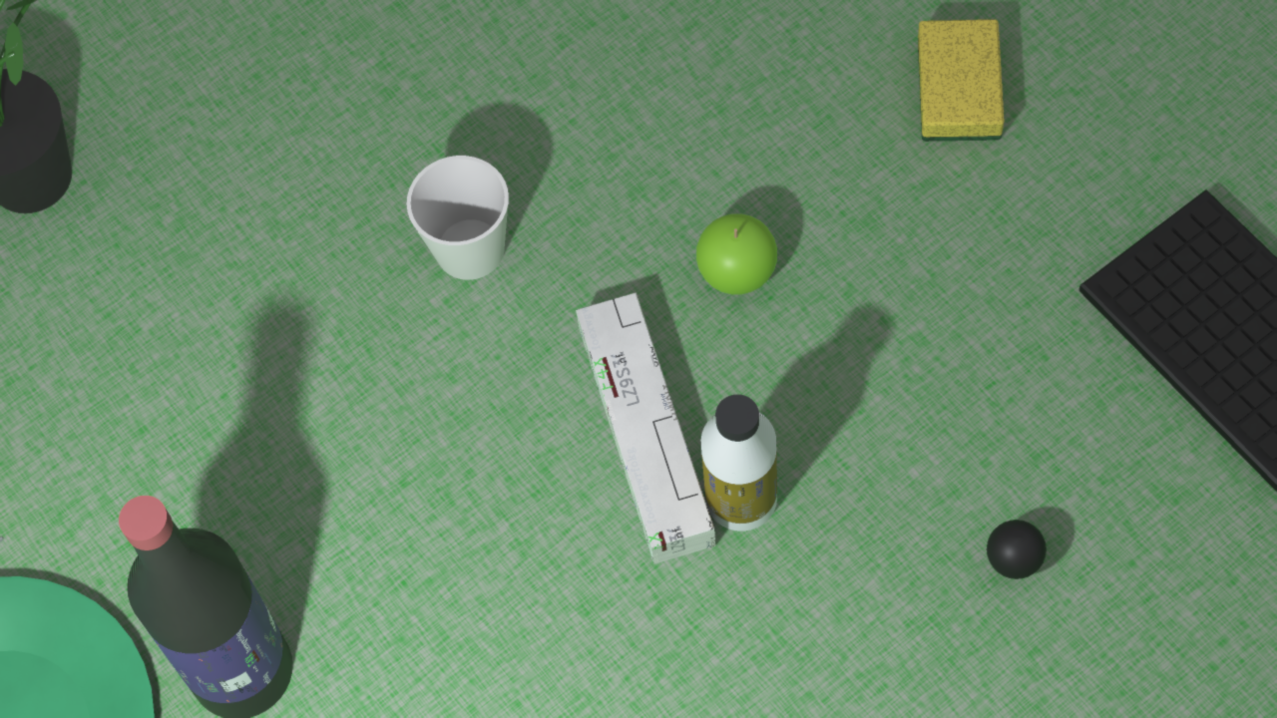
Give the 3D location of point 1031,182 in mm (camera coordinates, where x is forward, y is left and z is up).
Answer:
(1932, -307, 138)

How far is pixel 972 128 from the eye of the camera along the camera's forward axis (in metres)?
1.93

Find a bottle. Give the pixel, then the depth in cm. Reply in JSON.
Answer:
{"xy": [739, 465], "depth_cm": 171.9}

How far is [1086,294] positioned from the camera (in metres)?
1.88

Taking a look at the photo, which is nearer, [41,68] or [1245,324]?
[1245,324]

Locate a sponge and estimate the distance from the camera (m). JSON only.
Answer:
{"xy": [960, 80], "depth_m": 1.943}

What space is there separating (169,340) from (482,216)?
0.856 feet

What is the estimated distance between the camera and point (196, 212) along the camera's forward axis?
196.3 cm

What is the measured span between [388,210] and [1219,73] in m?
0.67

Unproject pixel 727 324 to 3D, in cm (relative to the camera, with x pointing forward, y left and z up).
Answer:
(189.4, -6.8, 2.6)

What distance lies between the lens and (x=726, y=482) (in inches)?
68.52

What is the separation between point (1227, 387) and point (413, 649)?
630 mm

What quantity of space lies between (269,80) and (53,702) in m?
0.54

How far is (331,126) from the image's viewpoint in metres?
1.99

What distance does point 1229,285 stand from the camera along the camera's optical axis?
186.9 cm

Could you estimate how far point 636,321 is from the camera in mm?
1860

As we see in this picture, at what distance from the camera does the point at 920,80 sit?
1.96 meters

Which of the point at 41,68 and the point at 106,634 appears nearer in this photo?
the point at 106,634
